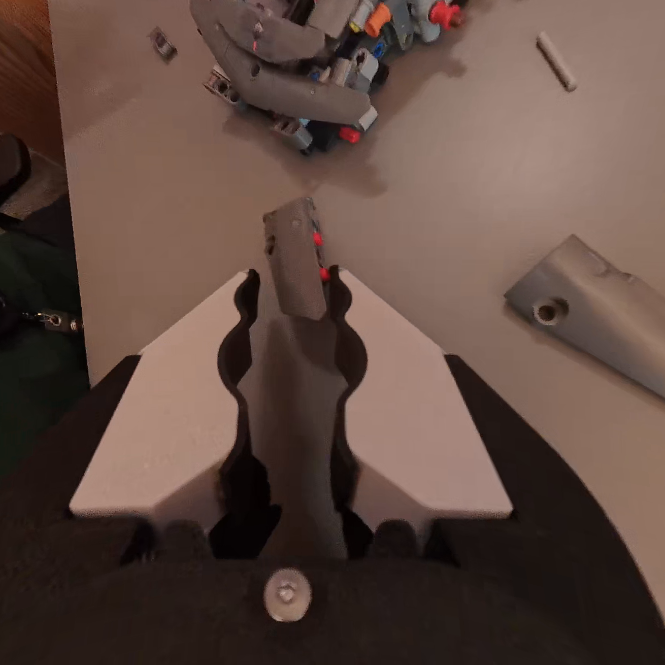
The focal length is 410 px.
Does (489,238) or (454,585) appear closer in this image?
(454,585)

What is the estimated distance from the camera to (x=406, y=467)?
7.2 cm

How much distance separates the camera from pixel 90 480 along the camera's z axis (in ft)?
0.209

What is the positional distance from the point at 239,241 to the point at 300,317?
5.0cm

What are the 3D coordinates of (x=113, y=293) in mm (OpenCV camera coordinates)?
(-119, -21, 209)

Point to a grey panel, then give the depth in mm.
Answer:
[293,259], 153 mm

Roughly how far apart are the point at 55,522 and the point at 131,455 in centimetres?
1.4

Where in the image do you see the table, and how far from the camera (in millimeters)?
(465,167), 152 millimeters

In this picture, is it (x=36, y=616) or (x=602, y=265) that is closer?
(x=36, y=616)

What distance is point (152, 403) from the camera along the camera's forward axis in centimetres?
7.8

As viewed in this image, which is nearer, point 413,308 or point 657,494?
point 657,494

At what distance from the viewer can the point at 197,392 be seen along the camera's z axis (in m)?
0.081

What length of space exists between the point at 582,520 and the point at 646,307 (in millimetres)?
76

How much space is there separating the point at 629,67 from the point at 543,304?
0.085 meters

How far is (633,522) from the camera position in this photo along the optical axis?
0.121m

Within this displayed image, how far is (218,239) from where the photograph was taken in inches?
7.43

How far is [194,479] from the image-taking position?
6.6cm

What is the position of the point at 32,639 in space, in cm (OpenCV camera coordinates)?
(-3.4, 3.4, 4.4)

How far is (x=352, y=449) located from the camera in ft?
0.243
